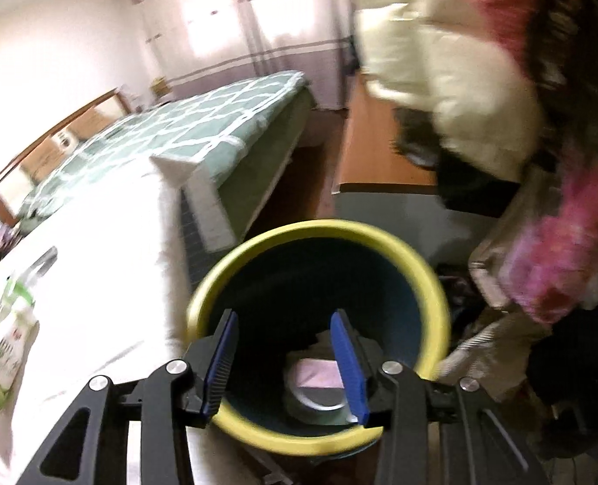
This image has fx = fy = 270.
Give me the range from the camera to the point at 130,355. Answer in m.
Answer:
Approximately 0.164 meters.
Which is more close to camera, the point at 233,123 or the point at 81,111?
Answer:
The point at 233,123.
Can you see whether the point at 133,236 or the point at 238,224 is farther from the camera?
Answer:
The point at 238,224.
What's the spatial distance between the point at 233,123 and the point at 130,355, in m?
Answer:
Approximately 1.083 meters.
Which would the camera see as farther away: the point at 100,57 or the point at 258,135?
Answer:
The point at 100,57.
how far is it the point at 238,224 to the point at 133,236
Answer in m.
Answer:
Approximately 0.729 meters.
